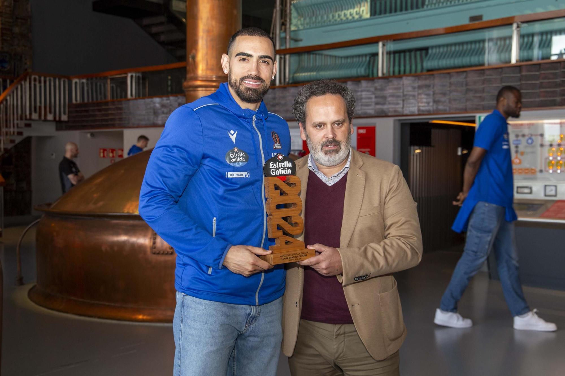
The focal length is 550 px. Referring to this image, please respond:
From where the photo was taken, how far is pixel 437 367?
139 inches

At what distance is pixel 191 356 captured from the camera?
1.83 metres

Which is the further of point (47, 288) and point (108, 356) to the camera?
point (47, 288)

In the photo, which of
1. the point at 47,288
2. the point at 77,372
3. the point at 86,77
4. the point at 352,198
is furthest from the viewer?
the point at 86,77

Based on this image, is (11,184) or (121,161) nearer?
(121,161)

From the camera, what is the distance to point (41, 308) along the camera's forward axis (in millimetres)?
4980

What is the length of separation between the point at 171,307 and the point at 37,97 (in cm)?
907

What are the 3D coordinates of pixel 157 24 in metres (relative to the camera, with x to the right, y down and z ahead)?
(-3.27, -4.30, 14.38)

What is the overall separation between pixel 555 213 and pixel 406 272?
1805 millimetres

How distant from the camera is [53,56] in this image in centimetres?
1330

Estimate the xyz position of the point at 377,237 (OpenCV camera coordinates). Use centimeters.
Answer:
(33, 17, 189)

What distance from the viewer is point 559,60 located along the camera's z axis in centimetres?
614

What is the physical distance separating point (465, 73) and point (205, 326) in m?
6.08

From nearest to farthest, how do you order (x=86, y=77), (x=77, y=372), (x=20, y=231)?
(x=77, y=372) → (x=20, y=231) → (x=86, y=77)

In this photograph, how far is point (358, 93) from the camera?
802 centimetres

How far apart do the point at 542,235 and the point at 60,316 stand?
4.89 meters

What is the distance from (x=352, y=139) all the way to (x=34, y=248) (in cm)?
505

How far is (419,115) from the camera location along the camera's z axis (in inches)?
293

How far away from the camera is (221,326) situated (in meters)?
1.83

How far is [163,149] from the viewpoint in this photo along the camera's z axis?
1.80 meters

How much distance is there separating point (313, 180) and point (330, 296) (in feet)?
1.34

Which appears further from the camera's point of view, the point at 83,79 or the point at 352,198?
the point at 83,79

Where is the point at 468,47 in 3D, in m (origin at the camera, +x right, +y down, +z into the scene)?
(2.37, -1.79, 6.99)
